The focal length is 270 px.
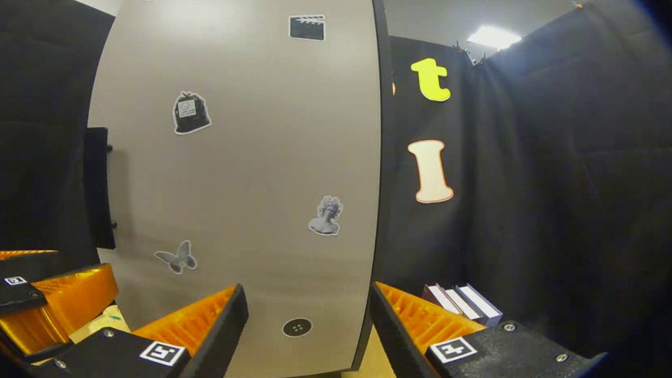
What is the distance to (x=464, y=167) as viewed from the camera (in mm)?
1025

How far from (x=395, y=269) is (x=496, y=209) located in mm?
495

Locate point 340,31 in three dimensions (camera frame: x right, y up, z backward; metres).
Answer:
(0.012, 0.217, -0.261)

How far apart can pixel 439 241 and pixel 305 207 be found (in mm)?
841

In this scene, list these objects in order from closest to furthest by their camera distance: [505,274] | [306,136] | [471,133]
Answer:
[306,136]
[505,274]
[471,133]

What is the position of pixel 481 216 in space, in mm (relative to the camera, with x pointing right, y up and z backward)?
(600, -135, -937)

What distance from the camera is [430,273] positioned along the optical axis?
925 millimetres

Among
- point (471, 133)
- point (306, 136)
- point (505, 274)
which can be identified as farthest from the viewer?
point (471, 133)

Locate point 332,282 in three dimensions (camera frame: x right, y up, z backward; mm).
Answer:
(-1, -126, -290)

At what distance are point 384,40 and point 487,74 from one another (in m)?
1.153

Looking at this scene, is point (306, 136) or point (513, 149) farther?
point (513, 149)

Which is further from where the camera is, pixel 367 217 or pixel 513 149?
pixel 513 149

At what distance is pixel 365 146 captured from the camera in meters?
0.289

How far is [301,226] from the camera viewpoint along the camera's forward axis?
0.876 feet

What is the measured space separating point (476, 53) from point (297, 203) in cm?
157.2

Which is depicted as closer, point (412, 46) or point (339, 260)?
point (339, 260)

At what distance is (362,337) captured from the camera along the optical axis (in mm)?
323

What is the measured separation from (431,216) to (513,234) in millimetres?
361

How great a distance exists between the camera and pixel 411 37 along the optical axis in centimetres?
117.0

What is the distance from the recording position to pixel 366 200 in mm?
297

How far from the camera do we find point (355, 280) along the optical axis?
11.91 inches

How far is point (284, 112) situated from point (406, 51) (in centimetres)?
124.9

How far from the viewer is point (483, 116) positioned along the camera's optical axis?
1.041 m
